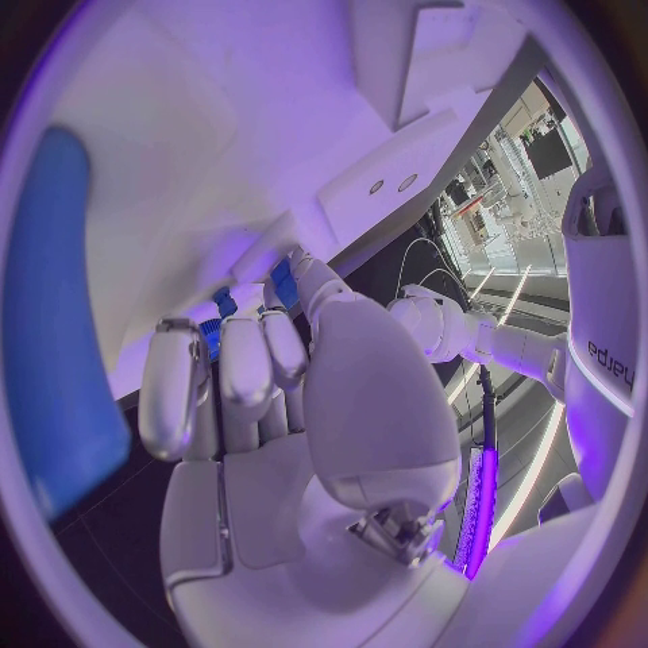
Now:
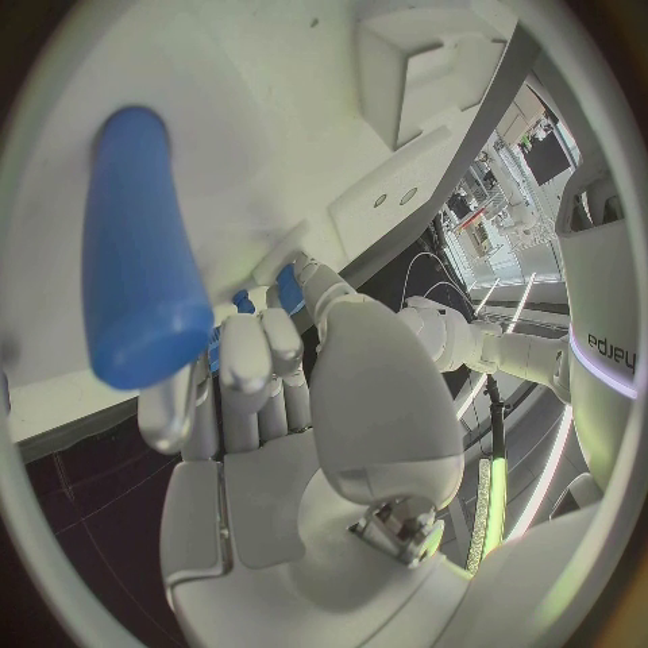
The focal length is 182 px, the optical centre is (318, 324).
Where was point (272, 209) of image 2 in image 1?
[250, 200]
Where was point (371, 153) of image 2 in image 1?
[368, 134]
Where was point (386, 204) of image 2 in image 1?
[383, 190]
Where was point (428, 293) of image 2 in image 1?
[424, 280]
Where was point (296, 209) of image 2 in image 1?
[279, 198]
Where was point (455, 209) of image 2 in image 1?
[453, 196]
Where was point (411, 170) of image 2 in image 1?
[411, 155]
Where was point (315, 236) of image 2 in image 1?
[303, 226]
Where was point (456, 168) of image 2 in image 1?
[459, 155]
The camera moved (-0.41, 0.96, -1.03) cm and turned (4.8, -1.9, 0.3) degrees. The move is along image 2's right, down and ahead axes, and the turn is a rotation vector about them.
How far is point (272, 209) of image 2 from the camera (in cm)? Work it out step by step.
Match in image 1: (250, 200)
Lens distortion: too large to triangulate
Estimated depth ≈ 8.7 cm
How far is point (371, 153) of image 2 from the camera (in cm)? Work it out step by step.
Match in image 1: (368, 134)
Lens distortion: too large to triangulate
Estimated depth ≈ 9.0 cm
